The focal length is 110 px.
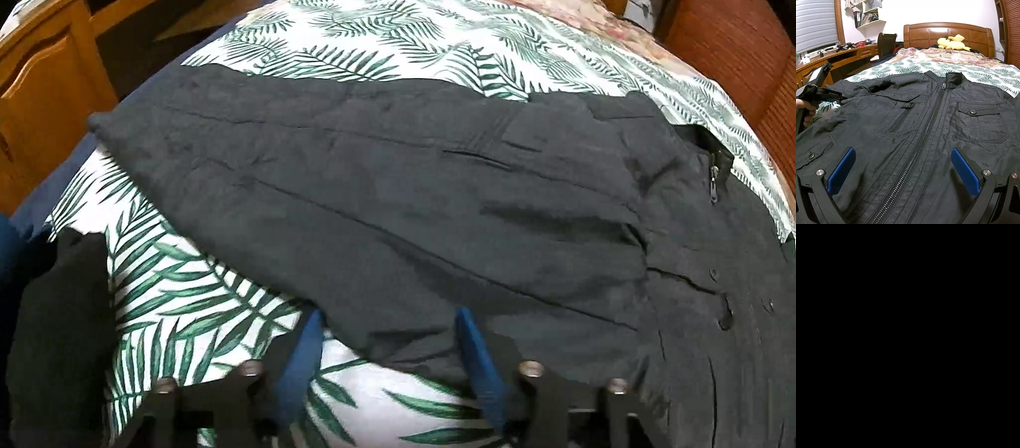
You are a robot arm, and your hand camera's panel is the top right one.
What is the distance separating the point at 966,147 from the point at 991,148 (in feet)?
0.153

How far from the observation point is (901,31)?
151.9 cm

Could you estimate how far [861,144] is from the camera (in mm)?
177

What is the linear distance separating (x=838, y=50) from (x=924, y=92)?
1492 mm

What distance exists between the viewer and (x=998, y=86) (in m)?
0.365

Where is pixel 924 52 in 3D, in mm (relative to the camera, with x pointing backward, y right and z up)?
(-1205, 201, 690)

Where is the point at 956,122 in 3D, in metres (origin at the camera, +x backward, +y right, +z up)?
(-0.212, 0.094, -0.020)

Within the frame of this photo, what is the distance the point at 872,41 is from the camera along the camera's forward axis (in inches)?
68.55

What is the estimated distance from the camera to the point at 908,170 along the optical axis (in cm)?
13.6

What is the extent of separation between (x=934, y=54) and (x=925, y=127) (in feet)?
3.818

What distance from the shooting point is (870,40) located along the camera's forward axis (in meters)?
1.709

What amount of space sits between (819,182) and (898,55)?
132.6 centimetres

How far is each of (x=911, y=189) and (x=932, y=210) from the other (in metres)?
0.037

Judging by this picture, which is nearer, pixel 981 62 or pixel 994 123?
pixel 994 123

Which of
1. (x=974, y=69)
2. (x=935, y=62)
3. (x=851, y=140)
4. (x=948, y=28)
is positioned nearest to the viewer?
(x=851, y=140)

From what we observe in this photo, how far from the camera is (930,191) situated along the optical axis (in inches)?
4.27

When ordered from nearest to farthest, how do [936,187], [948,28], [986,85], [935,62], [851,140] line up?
1. [936,187]
2. [851,140]
3. [986,85]
4. [935,62]
5. [948,28]

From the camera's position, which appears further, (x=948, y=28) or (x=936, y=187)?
(x=948, y=28)

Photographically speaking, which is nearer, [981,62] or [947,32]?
[981,62]

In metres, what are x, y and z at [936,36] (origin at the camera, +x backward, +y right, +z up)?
(-1.323, 0.402, 1.041)

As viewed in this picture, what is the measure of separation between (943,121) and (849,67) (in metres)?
1.402

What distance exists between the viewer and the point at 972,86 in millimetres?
340

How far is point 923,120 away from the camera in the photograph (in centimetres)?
22.3
